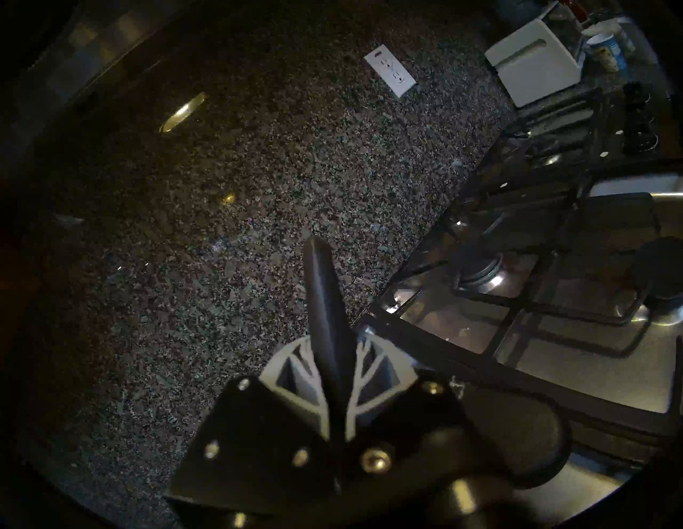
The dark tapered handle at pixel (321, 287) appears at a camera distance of 11.4 centimeters.
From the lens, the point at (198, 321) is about 41.2 centimeters away.
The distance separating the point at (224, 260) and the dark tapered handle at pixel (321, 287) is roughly 35.8 centimeters.
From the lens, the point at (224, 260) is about 42.3 centimeters away.
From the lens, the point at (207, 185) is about 40.9 centimeters away.
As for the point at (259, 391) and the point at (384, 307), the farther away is the point at (384, 307).
